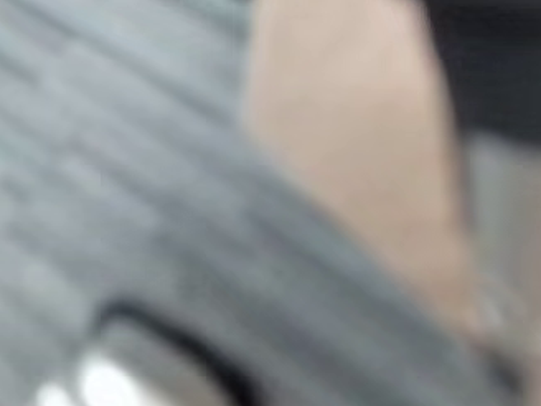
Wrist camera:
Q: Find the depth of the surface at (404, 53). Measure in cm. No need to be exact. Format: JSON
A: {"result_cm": 28}
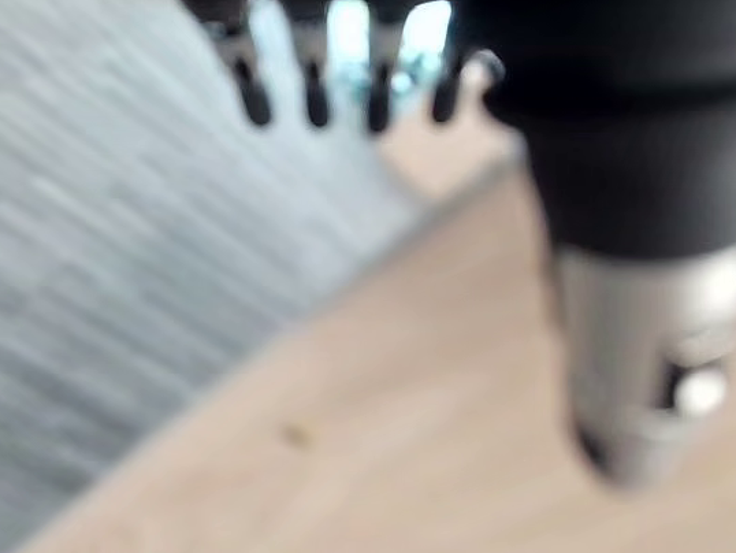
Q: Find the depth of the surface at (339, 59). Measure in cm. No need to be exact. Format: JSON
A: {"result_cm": 20}
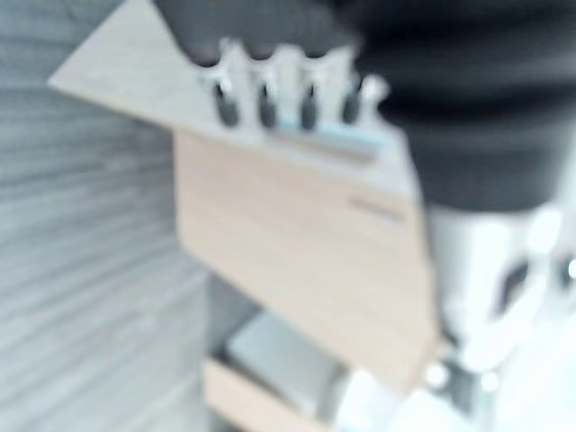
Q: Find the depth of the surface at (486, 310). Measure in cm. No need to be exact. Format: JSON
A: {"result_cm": 15}
